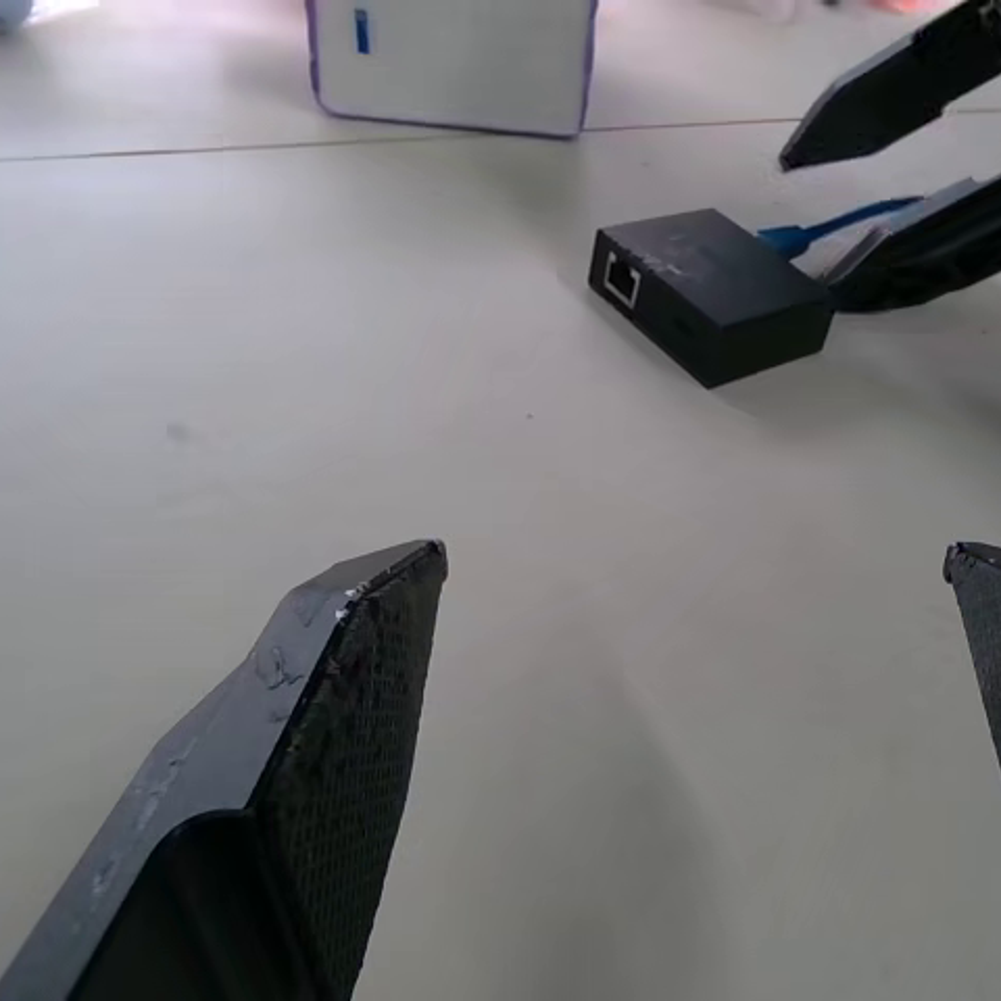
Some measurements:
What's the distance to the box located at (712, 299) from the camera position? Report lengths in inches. The depth is 8.3 in.
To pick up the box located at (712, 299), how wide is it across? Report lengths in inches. Best guess: 2.4 in.
